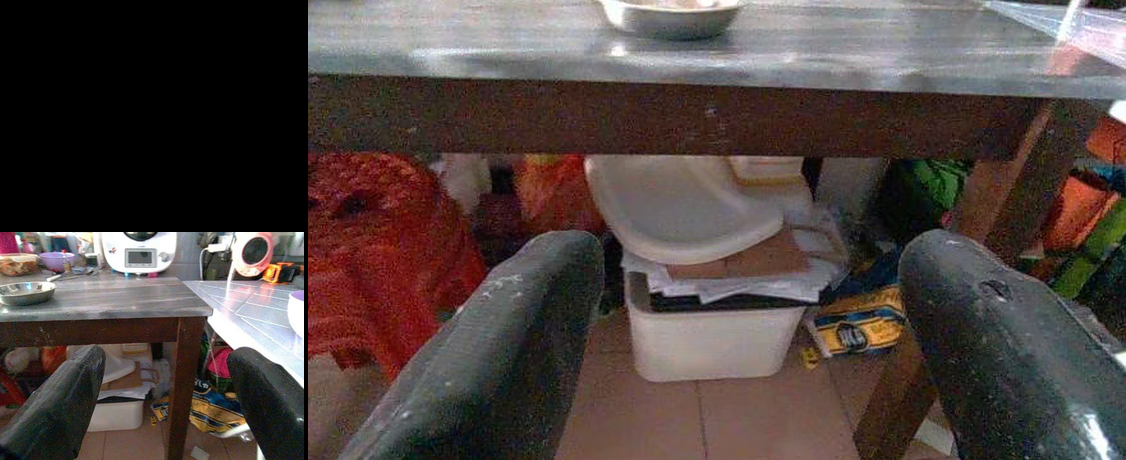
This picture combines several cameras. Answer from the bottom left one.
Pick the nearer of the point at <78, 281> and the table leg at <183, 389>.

The table leg at <183, 389> is the nearer one.

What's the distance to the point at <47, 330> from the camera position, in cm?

43.0cm or so.

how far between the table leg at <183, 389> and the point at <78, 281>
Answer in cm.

Around 48.9cm.

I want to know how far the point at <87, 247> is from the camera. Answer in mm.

I'd estimate 895mm.

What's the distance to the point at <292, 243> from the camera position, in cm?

Roughly 70.0cm from the viewpoint.

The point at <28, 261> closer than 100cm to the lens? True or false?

true

